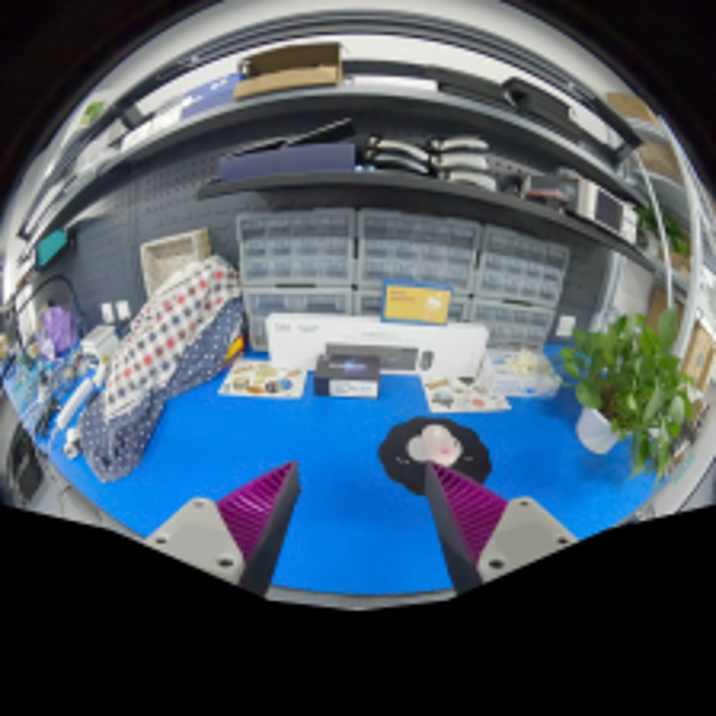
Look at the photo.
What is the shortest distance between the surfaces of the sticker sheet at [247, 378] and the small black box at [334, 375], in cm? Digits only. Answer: 3.7
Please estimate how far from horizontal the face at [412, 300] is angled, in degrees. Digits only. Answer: 89
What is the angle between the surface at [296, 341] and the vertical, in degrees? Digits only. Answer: 1
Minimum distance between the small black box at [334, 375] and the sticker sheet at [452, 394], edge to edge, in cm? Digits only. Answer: 11.0
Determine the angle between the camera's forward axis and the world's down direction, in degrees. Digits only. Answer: 57
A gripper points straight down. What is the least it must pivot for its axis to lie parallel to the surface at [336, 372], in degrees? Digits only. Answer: 82
